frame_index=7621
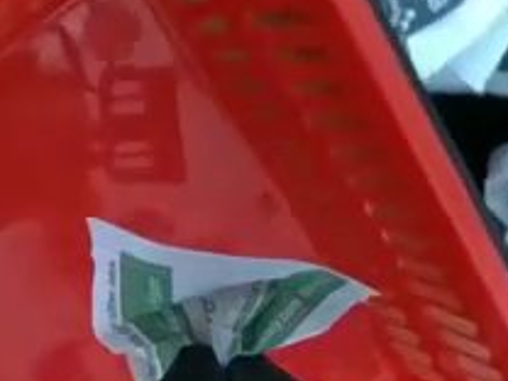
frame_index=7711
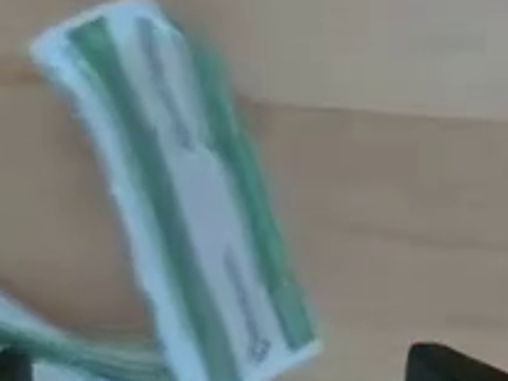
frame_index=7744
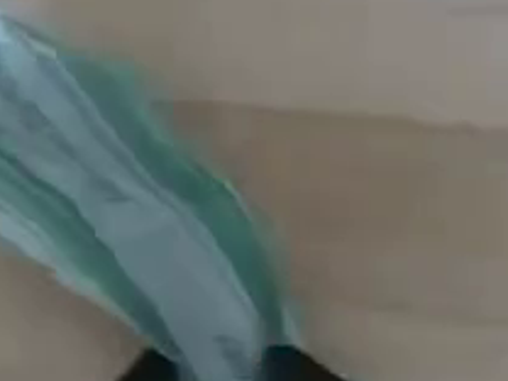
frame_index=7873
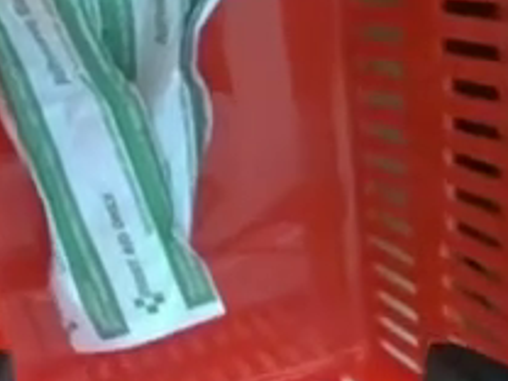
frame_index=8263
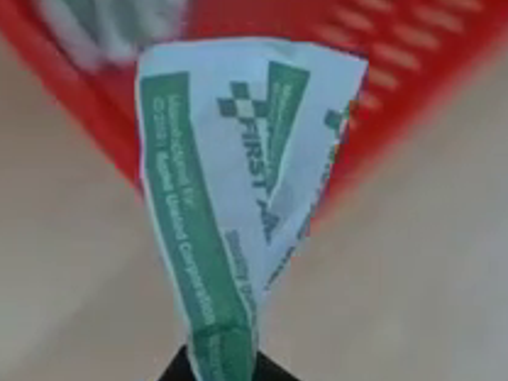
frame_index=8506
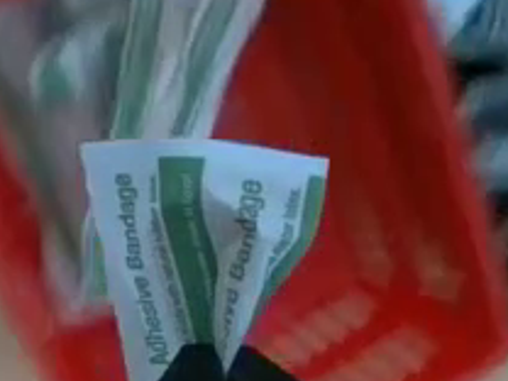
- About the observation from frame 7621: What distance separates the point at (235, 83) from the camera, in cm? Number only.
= 16.0
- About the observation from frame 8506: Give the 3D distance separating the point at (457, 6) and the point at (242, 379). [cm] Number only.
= 15.4
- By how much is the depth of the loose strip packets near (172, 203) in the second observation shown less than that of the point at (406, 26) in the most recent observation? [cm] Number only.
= 3.3
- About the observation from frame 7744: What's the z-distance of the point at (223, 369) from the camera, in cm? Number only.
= 10.2
